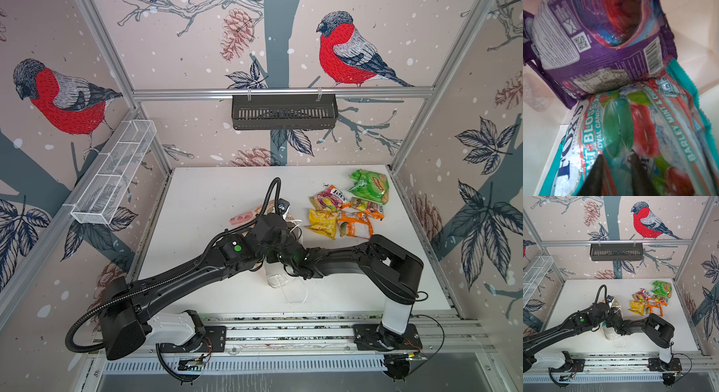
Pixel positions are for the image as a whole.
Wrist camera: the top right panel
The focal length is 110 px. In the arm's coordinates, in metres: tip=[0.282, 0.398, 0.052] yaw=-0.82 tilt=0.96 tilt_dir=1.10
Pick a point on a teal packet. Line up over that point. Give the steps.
Teal packet: pixel (630, 122)
Spot straight below the gripper: (616, 159)
Gap right in the image ≈ 0.018 m
Gap up in the image ≈ 0.025 m
Image right, in the arm's axes = (cos(yaw), sin(yaw)) = (cos(-0.82), sin(-0.82)) = (0.682, -0.731)
Image up, in the arm's axes = (-sin(yaw), cos(yaw)) = (0.731, 0.682)
Move = gap right × image right + gap up × image up = 0.018 × (0.682, -0.731) + 0.025 × (0.731, 0.682) = (0.031, 0.004) m
New position = tip + move = (0.282, 0.398) + (0.031, 0.004) = (0.313, 0.402) m
Length of the move = √(0.031² + 0.004²) = 0.031 m
Already lined up (within 0.02 m)? 0.031 ≥ 0.02, so no
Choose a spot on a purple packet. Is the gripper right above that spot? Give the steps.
Purple packet: pixel (596, 56)
Spot straight below the gripper: (616, 159)
Gap right in the image ≈ 0.000 m
Gap up in the image ≈ 0.075 m
Image right, in the arm's axes = (cos(yaw), sin(yaw)) = (cos(-0.82), sin(-0.82)) = (0.682, -0.731)
Image up, in the arm's axes = (-sin(yaw), cos(yaw)) = (0.731, 0.682)
Move = gap right × image right + gap up × image up = 0.000 × (0.682, -0.731) + 0.075 × (0.731, 0.682) = (0.055, 0.051) m
New position = tip + move = (0.282, 0.398) + (0.055, 0.051) = (0.337, 0.449) m
Length of the move = √(0.055² + 0.051²) = 0.075 m
Lined up (within 0.02 m)? 0.075 ≥ 0.02, so no
